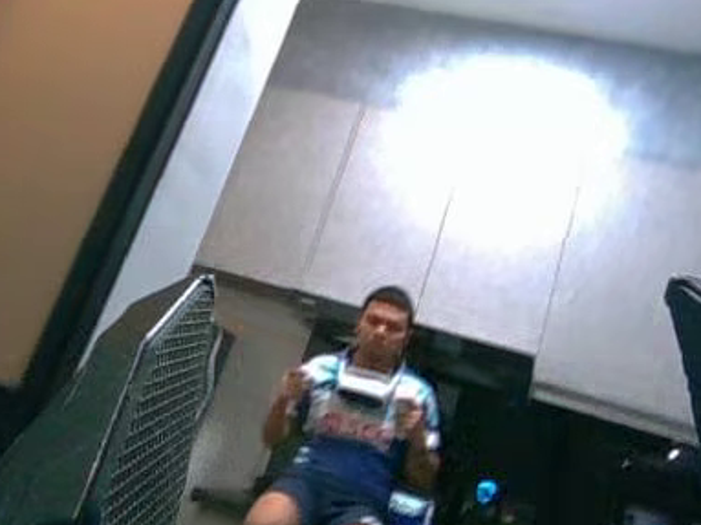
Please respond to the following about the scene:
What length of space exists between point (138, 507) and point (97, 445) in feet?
0.036

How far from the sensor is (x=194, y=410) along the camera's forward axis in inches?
4.31

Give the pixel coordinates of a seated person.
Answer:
[345,463]

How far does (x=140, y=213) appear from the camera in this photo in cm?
105.1

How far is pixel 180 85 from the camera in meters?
1.086

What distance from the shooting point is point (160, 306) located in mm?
96

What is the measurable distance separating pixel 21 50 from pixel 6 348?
1.246ft

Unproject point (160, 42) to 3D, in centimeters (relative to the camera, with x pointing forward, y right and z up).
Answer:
(107.4, -28.2, 32.6)

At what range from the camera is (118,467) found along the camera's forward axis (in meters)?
0.077

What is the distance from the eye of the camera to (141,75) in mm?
1058

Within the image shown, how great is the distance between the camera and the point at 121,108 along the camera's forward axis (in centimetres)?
103.9

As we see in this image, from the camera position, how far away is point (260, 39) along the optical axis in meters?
1.279

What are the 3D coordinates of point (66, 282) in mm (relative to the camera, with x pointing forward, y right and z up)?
(996, -379, -26)

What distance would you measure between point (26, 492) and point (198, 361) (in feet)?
0.130
